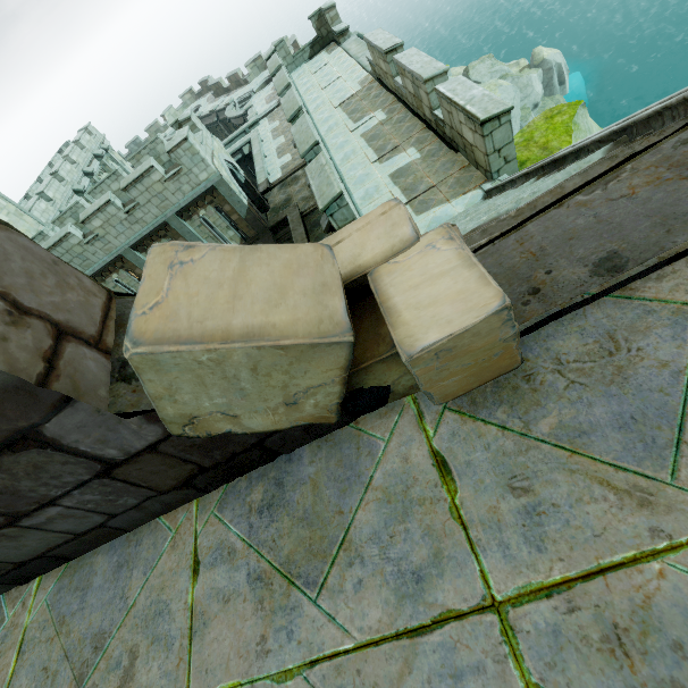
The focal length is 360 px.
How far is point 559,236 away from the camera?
5.36ft

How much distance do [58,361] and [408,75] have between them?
11.3 m

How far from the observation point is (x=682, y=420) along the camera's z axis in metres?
1.06

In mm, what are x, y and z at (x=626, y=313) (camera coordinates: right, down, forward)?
(1018, -108, 1295)

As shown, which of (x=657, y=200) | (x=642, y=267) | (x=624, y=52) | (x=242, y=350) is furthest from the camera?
(x=624, y=52)

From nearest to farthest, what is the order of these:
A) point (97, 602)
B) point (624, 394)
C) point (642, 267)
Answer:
1. point (624, 394)
2. point (642, 267)
3. point (97, 602)

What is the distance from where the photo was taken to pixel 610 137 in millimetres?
3420

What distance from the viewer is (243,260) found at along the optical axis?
4.30 ft

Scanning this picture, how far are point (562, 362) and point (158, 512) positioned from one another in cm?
200

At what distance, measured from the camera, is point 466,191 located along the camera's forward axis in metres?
7.99

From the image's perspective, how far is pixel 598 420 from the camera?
1.17 metres

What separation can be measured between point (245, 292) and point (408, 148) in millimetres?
10452

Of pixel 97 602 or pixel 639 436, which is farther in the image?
pixel 97 602

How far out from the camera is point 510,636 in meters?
1.00

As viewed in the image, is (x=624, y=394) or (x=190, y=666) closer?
(x=624, y=394)

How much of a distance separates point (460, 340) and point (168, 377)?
35.5 inches

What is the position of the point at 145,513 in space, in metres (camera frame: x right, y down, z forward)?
(-1.00, 0.86, 1.84)

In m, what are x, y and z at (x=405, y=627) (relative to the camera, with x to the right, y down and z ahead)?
(0.20, 0.90, 1.13)

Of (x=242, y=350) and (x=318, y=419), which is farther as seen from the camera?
(x=318, y=419)

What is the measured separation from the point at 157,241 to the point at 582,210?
71.2 ft

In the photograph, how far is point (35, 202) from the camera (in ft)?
79.7

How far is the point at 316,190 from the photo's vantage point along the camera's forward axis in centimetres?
855

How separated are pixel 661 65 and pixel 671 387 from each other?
6351cm
